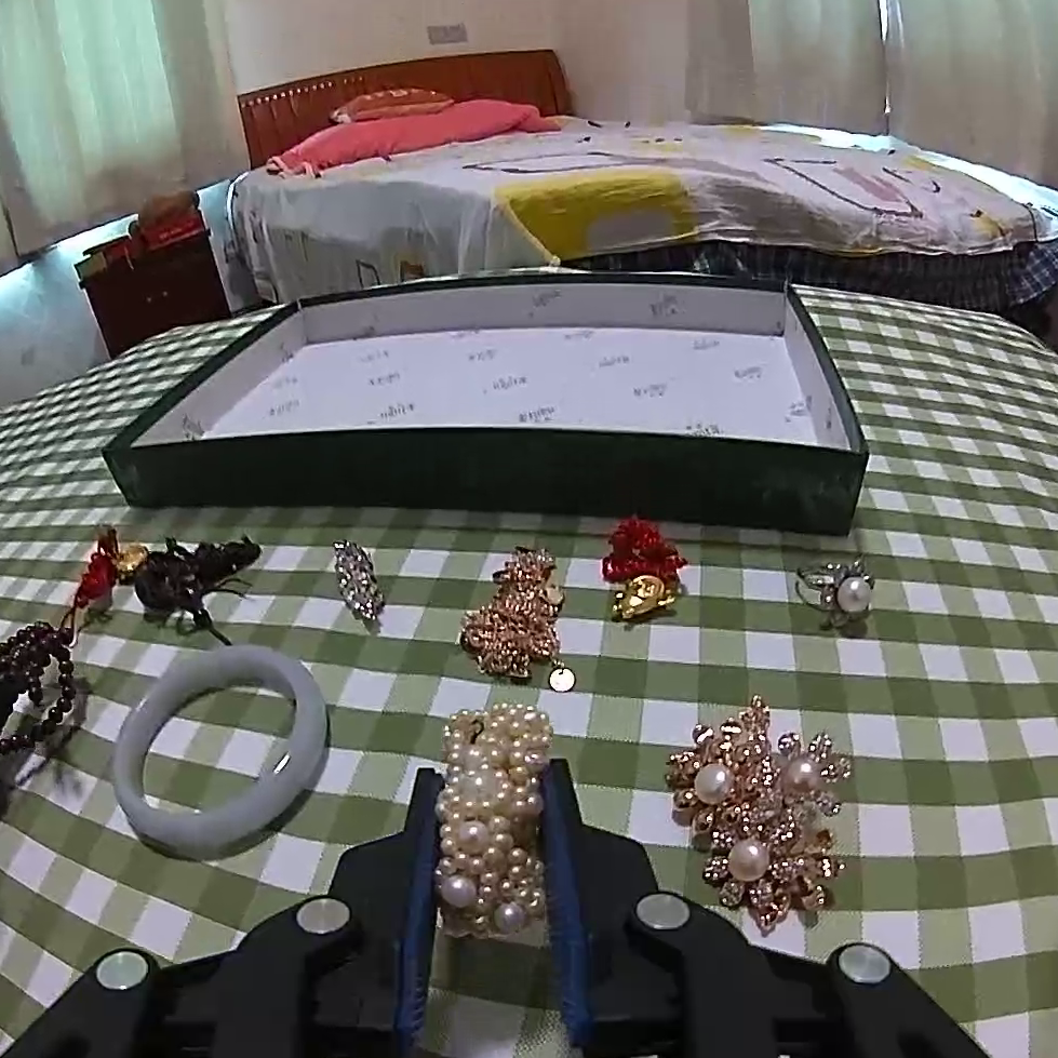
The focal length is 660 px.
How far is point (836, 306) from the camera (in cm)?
36.1
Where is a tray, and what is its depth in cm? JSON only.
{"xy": [686, 398], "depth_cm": 29.5}
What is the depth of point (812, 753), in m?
0.131
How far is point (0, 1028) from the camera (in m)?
0.117
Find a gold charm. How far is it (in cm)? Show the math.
Position in the image: (639, 598)
Edges: (611, 609), (672, 584)
Size in the image = sqrt((672 - 611)^2 + (609 - 584)^2) = 66 px
True size: about 2.1 cm
Distance = focal length * true size / size in the image = 660 * 2.1 / 66 = 21.0 cm
